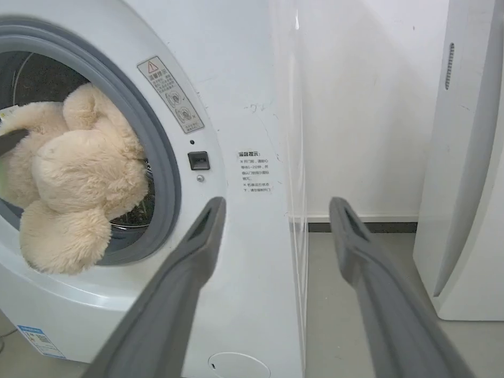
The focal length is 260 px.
> Tell me the width of the large fluffy cream plush toy located at column 76, row 176 in the real world.
Approx. 17.1 cm
> Of the grey rubber gasket located at column 166, row 170 and the large fluffy cream plush toy located at column 76, row 176, which one is farther from the camera?
The grey rubber gasket
> What depth would a depth sensor at the camera report for the big white front-loading washing machine located at column 237, row 96?
Approx. 24.2 cm
